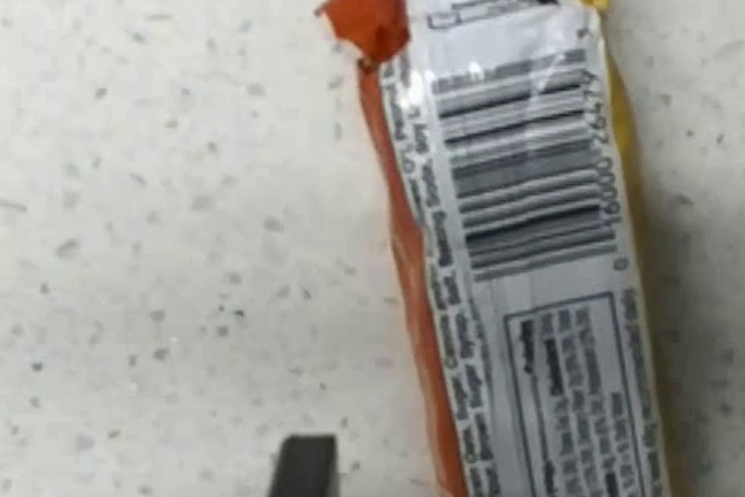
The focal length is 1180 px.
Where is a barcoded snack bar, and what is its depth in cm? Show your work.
Position in the image: (492, 100)
Endpoints: (405, 306), (639, 256)
Span in pixels = √((639 - 405)² + (306 - 256)²) = 239 px
Physical span ≈ 3.8 cm
Depth = focal length · physical span / span in pixels = 1180 · 3.8 / 239 = 18.8 cm
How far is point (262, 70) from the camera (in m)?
0.203
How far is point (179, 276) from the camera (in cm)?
21.2
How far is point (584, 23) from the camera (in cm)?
18.0
